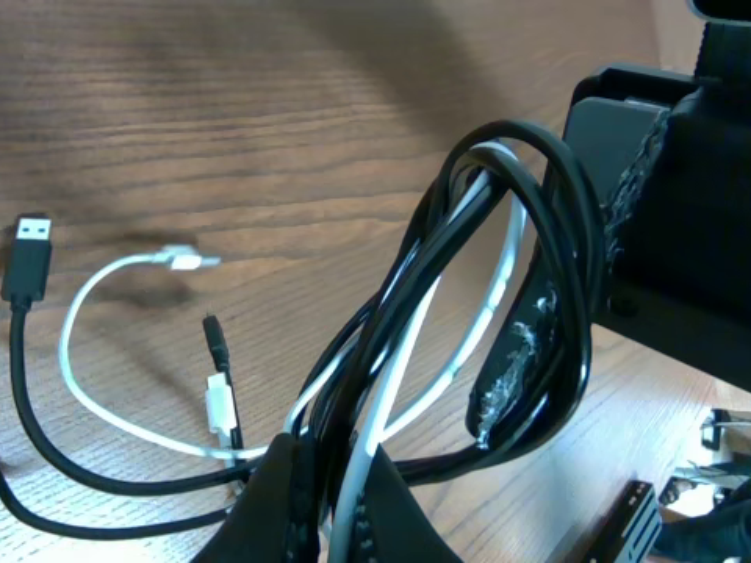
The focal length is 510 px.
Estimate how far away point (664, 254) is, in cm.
12.7
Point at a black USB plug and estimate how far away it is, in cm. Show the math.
Location: (22, 290)
Endpoints: (20, 306), (37, 218)
Apparent size = sqrt((37 - 20)^2 + (306 - 218)^2) = 90 px
Physical size ≈ 3.9 cm
Distance = focal length * physical size / apparent size = 510 * 3.9 / 90 = 22.1 cm
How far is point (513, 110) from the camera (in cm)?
48.6
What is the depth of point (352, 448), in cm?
8.5
